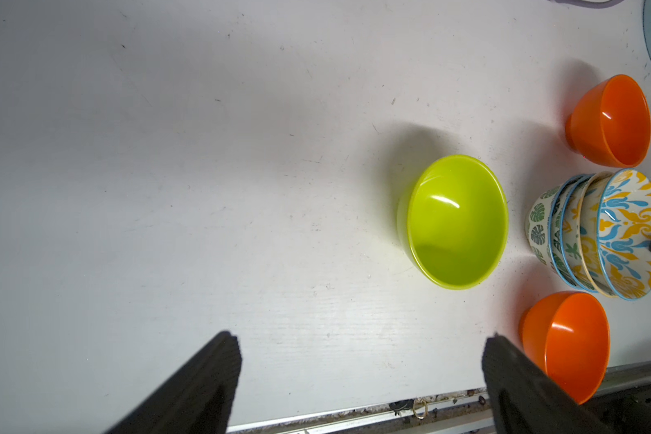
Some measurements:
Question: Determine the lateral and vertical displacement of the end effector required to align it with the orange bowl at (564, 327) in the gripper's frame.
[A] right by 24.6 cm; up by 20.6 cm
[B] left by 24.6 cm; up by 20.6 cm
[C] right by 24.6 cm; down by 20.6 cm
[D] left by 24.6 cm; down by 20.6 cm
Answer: C

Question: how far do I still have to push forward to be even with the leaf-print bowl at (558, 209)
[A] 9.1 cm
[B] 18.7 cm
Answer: B

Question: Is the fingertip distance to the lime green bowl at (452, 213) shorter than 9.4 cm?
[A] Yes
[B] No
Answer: B

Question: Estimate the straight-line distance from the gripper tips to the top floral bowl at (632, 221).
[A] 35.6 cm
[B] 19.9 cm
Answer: A

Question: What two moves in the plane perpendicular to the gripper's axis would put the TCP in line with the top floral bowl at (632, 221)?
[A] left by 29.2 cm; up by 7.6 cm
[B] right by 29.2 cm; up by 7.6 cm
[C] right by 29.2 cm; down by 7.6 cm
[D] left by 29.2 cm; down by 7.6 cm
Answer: C

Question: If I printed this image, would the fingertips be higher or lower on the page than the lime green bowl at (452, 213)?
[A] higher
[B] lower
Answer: B

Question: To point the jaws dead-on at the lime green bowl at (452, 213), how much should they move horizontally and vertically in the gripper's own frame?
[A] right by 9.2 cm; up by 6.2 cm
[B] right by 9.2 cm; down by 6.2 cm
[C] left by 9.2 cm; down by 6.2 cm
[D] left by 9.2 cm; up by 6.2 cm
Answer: B

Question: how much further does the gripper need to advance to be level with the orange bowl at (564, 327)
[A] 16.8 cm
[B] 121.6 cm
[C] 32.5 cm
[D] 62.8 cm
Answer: A

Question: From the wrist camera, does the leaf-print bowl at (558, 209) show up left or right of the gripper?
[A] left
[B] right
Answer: B

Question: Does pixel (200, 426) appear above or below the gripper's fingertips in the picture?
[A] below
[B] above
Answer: A

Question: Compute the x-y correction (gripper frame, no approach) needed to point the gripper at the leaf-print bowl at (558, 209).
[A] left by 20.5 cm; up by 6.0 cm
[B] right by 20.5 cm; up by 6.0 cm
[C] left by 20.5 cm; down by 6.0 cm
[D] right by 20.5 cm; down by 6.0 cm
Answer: D

